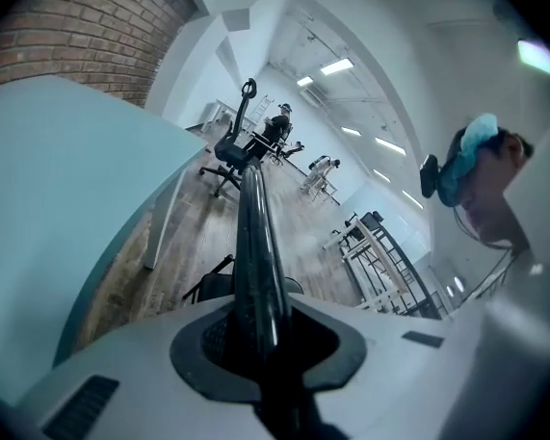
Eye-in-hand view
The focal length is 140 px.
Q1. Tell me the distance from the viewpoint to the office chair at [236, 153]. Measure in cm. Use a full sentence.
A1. Along the camera's viewing axis, the office chair at [236, 153] is 149.4 cm out.

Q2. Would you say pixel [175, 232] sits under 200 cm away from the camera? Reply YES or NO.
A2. YES

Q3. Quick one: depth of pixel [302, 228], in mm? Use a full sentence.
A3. The range from the camera to pixel [302, 228] is 2617 mm.

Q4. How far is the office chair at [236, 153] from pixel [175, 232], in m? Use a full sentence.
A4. The estimated distance from pixel [175, 232] to the office chair at [236, 153] is 1.053 m.

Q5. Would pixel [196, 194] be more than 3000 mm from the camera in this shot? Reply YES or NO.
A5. NO

